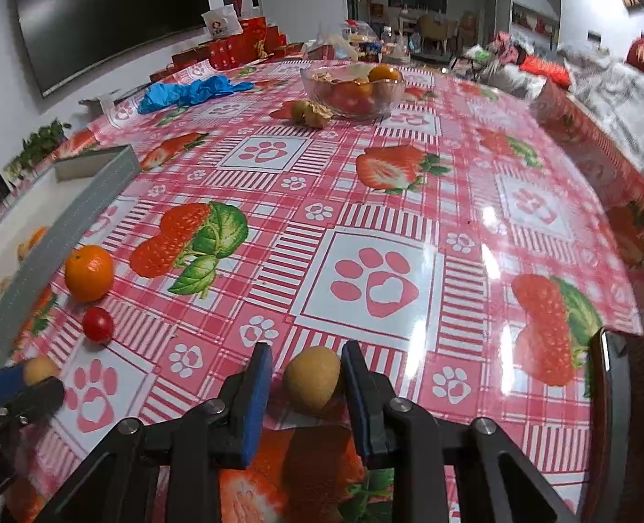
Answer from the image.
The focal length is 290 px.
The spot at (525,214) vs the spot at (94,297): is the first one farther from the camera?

yes

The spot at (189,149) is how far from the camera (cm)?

~28.3 centimeters

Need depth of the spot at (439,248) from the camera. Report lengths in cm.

~17.0 centimeters

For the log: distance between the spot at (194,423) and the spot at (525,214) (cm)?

~25.4 centimeters

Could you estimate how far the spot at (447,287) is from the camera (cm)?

~15.1 centimeters

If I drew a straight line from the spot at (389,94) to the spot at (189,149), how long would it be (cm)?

~22.7 centimeters

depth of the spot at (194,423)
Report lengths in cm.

~6.4 centimeters

